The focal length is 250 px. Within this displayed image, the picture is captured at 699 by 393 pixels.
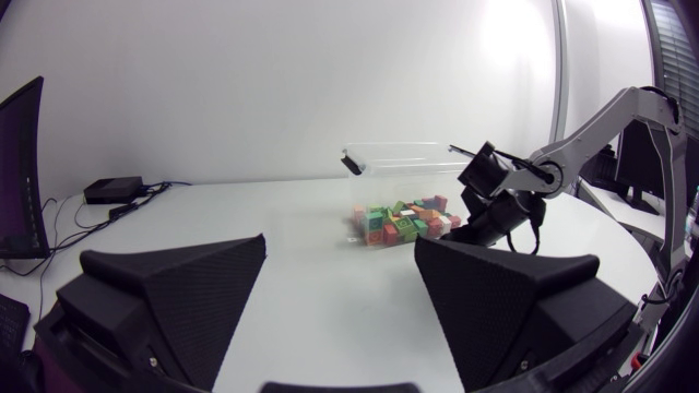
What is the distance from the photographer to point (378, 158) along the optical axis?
573mm

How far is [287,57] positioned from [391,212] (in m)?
0.573

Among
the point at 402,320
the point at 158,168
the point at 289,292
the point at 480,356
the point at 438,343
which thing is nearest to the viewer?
the point at 480,356

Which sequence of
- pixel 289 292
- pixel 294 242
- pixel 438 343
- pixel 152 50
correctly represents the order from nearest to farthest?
pixel 438 343, pixel 289 292, pixel 294 242, pixel 152 50

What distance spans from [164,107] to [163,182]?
0.862 feet

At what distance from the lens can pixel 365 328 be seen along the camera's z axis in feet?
0.962

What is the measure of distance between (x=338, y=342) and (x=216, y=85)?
30.00 inches

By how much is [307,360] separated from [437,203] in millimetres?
366

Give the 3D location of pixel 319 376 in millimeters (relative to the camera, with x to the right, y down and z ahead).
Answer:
(-23, 230, 219)

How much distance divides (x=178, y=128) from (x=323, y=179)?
54.1 cm

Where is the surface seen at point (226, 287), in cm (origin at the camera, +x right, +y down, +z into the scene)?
(-3.7, 3.7, 7.1)

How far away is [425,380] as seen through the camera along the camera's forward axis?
0.673 feet

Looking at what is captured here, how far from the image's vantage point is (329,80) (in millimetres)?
755

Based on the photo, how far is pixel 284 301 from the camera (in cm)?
33.5

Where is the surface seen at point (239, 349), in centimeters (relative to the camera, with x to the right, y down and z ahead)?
(-12.7, 22.0, 24.2)

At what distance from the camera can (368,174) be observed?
40.1 cm

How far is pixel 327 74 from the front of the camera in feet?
2.451

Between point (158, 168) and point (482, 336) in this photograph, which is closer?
point (482, 336)

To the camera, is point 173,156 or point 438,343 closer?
point 438,343

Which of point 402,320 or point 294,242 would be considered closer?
point 402,320

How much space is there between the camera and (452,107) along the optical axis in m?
0.873

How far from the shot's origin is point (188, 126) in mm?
705

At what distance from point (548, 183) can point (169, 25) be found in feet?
3.416
